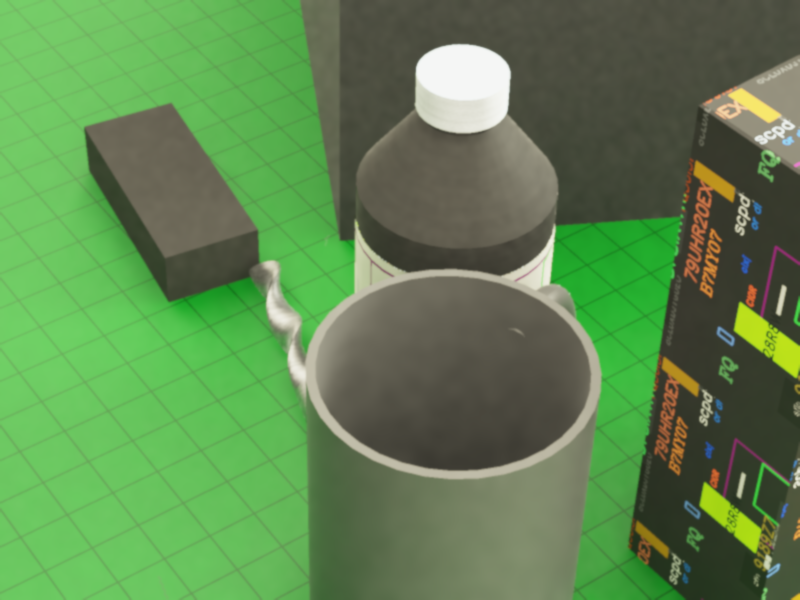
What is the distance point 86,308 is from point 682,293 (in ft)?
0.887

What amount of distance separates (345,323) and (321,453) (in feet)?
0.157

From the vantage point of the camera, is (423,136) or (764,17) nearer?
(423,136)

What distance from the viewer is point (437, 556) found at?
55.9 centimetres

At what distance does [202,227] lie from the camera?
29.29 inches

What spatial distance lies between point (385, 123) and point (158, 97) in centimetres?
15.0

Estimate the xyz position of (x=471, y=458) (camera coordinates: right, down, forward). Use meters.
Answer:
(0.025, 0.055, 0.655)

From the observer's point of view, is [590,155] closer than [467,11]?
No

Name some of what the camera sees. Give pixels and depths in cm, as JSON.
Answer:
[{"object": "mug", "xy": [449, 409], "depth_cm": 64.0}]

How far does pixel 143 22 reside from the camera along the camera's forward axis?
88.7cm

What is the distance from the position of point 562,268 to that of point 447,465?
138 mm

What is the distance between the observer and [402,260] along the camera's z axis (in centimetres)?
62.6

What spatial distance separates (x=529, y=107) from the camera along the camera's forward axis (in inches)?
29.19

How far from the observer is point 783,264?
527 millimetres

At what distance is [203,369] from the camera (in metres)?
0.719

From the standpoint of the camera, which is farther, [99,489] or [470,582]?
[99,489]

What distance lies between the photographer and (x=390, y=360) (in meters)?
0.618

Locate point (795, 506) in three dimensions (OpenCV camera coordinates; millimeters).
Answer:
(122, 63, 581)
